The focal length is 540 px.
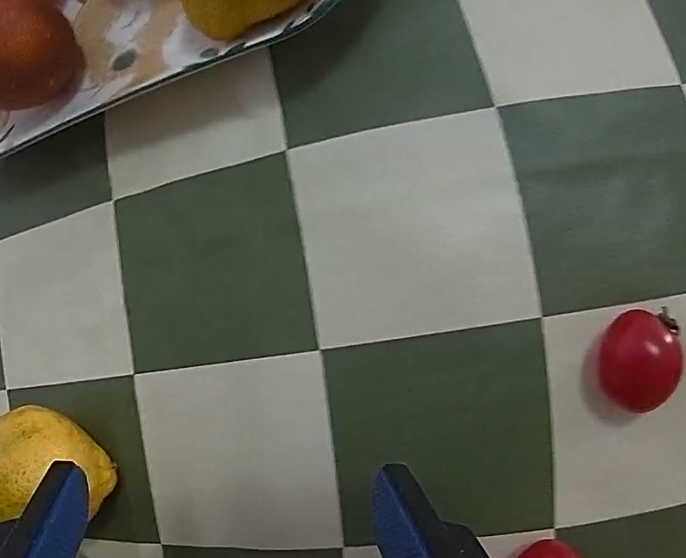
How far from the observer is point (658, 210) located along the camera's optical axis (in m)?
0.172

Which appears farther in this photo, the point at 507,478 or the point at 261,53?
the point at 261,53

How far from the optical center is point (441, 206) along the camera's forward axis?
0.620 ft

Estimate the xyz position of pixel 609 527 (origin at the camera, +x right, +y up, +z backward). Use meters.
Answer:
(0.102, -0.085, -0.166)

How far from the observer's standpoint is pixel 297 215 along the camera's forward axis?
199 millimetres

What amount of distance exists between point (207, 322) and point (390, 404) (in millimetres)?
76

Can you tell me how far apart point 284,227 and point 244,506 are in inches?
4.27

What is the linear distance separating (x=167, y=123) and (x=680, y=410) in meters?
0.229

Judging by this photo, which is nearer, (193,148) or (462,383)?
(462,383)

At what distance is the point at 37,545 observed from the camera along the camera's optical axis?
71 mm

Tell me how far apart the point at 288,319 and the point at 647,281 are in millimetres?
133

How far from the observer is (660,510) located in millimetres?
163

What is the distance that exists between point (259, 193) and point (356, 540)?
0.445ft

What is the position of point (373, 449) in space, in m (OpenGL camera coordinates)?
(0.012, -0.060, -0.187)

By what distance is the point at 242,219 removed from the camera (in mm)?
204

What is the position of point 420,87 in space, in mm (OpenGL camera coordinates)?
(31, 71, -193)

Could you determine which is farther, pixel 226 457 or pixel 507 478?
pixel 226 457

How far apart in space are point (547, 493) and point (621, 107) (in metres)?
0.140

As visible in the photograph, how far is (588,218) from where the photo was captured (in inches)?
7.00

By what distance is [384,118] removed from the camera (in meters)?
0.195

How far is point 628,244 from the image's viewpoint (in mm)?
174
